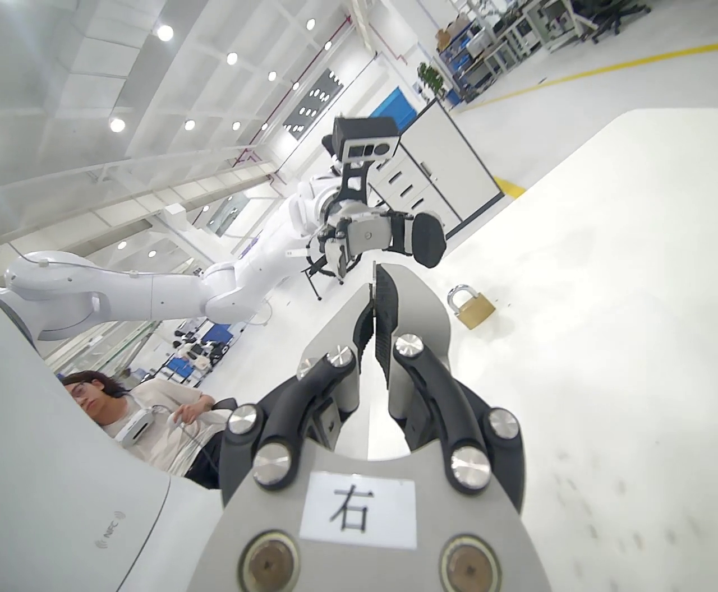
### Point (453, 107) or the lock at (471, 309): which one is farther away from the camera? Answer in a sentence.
Point (453, 107) is the more distant one.

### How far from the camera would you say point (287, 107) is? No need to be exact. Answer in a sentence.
Its depth is about 575 centimeters.

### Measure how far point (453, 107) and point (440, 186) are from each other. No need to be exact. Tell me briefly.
About 458 centimeters.

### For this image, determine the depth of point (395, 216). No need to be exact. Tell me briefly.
30 centimeters.

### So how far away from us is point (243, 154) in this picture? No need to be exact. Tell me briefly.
Roughly 593 centimeters from the viewpoint.

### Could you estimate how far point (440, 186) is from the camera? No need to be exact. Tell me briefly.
Approximately 210 centimeters.

